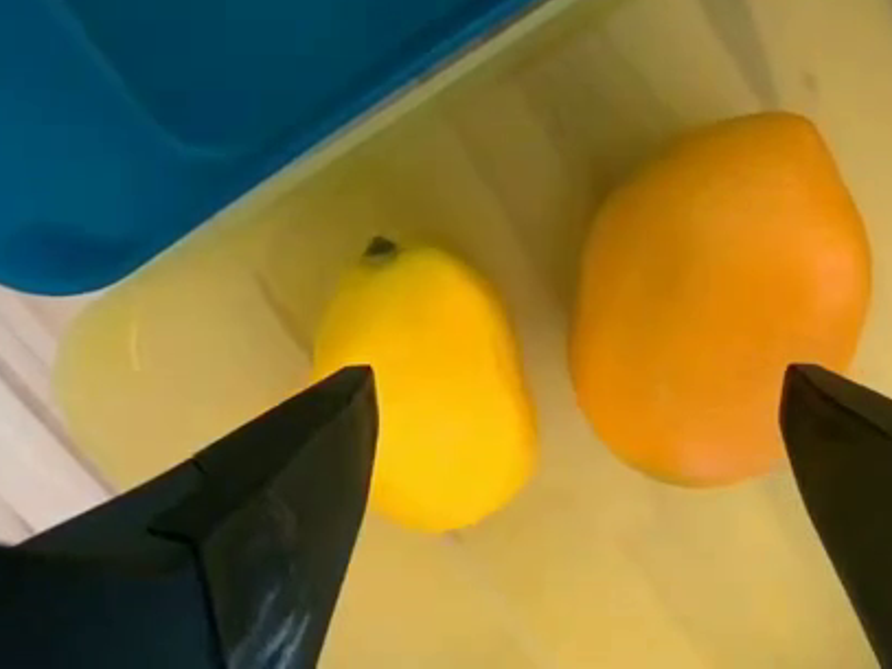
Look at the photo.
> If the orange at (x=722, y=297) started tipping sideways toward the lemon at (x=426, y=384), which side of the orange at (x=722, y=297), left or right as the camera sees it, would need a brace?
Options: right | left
left
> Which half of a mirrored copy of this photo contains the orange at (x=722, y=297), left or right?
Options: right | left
left
